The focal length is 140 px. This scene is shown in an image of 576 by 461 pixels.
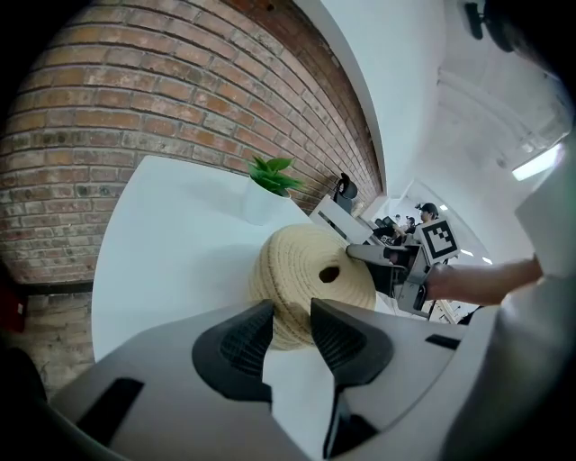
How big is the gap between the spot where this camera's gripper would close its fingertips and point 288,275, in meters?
0.023

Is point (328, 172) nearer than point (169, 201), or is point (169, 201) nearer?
point (169, 201)

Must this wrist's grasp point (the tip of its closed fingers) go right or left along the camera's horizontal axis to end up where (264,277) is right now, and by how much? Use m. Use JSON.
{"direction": "left", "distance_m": 0.033}

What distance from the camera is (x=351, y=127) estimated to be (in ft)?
2.428

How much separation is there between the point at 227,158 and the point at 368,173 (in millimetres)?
1548

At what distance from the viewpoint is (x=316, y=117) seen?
56.7 cm

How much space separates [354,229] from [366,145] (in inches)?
32.72

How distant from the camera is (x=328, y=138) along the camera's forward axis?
28.16 inches

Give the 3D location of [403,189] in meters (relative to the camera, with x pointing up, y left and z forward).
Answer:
(0.867, -2.320, 2.250)

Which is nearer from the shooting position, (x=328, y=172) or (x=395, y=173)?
(x=328, y=172)

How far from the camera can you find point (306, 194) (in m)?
0.992

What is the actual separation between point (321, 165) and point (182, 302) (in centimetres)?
97.6

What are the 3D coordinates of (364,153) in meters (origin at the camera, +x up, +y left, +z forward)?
(0.714, -0.671, 1.052)

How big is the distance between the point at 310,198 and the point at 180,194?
91.7 cm

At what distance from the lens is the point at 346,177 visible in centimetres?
93.6

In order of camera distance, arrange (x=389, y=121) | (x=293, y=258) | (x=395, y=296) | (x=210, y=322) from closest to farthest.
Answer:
(x=210, y=322) < (x=293, y=258) < (x=395, y=296) < (x=389, y=121)

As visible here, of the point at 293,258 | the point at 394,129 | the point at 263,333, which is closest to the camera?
the point at 263,333

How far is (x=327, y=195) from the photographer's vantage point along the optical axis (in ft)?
2.753

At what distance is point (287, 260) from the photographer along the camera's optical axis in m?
0.135

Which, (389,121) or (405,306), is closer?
(405,306)

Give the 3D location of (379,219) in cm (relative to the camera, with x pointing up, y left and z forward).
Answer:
(24.0, -170.8, 233.8)

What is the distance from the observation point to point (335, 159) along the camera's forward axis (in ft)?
2.953

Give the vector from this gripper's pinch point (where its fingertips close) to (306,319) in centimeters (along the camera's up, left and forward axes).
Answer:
(-2.9, -0.7, 0.5)

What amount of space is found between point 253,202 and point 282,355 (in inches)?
11.05

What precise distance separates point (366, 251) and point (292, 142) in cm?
63.3

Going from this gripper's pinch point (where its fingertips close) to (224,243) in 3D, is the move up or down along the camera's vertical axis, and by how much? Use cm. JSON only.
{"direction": "up", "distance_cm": 3.1}

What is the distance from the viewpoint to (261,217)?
32.0 centimetres
